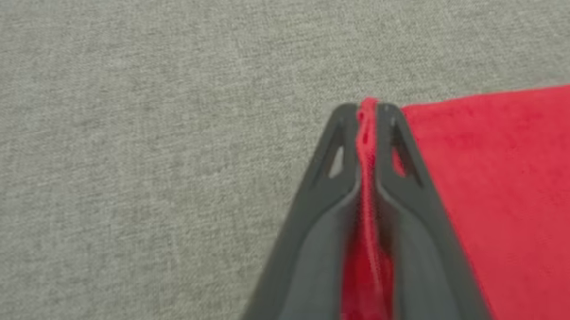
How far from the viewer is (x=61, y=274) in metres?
0.137

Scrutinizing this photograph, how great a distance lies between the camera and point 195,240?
13.6 centimetres

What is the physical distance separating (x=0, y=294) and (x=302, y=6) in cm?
13.0

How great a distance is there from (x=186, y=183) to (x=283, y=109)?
0.037m

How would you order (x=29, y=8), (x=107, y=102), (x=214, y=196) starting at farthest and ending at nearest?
1. (x=29, y=8)
2. (x=107, y=102)
3. (x=214, y=196)

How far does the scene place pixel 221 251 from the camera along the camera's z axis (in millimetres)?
134

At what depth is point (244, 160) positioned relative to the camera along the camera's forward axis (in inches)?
5.70

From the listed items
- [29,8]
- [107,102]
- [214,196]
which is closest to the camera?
[214,196]

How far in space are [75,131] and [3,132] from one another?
0.024m

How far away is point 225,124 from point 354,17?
0.064m

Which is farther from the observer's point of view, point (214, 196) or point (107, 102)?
point (107, 102)

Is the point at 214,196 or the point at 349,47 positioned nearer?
the point at 214,196

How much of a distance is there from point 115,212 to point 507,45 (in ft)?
0.457

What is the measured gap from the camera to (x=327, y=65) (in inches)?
6.24

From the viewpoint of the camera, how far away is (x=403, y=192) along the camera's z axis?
0.261ft

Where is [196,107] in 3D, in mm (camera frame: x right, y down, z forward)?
(-29, -18, 156)

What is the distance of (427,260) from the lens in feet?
0.225

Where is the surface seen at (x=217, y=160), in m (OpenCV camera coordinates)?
(-0.020, 0.000, 0.146)

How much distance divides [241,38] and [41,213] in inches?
3.28

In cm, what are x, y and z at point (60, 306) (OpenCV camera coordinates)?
(-5.7, 3.7, 13.3)

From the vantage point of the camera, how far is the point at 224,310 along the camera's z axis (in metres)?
0.127

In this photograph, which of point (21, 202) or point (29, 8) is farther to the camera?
point (29, 8)

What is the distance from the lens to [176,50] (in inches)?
6.66
